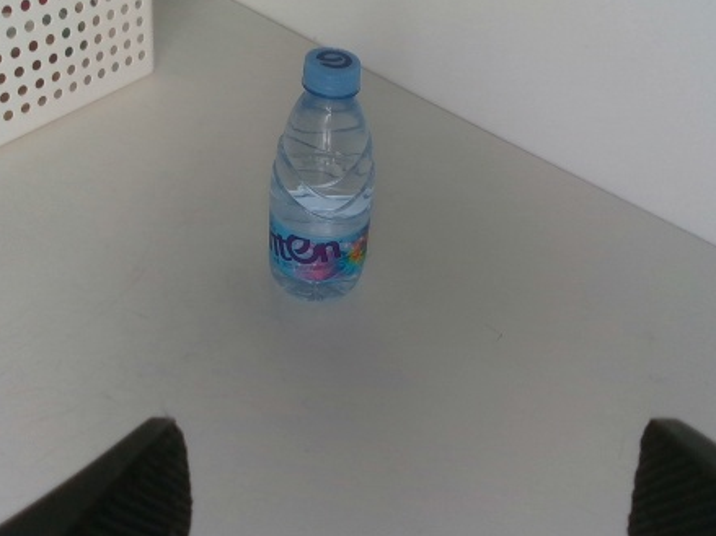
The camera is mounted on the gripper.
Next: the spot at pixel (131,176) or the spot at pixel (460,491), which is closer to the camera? spot at pixel (460,491)
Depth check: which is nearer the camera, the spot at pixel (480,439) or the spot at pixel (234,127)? spot at pixel (480,439)
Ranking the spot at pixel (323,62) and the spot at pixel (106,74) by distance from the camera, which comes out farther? spot at pixel (106,74)
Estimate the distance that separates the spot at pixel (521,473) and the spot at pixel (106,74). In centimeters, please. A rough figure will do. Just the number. 47
